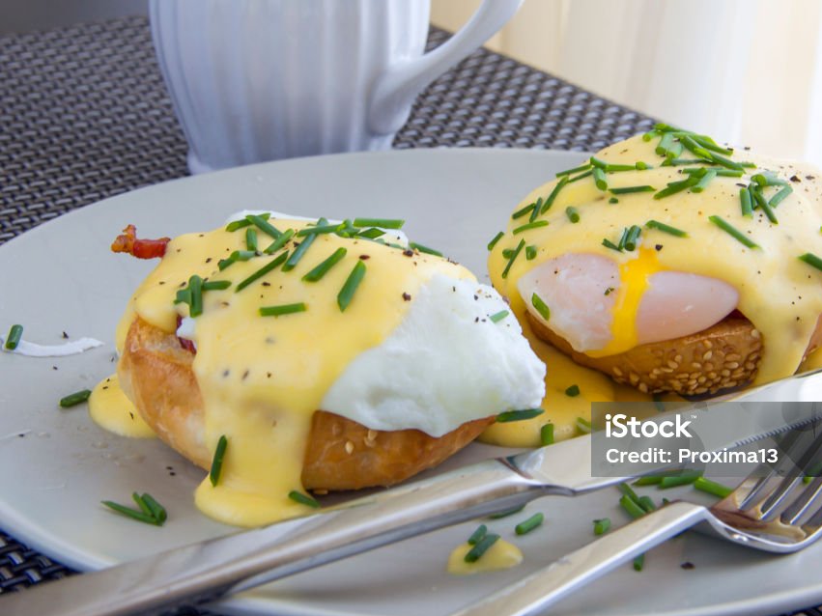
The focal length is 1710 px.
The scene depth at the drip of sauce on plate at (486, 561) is 0.366 m.
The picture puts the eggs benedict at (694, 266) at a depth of 0.425 m.
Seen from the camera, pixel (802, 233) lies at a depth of 0.437 m.
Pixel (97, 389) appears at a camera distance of 0.417 m.
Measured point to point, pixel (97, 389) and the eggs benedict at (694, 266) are 0.150 m apart.
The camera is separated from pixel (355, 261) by 0.395 m.
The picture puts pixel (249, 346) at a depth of 0.379 m.
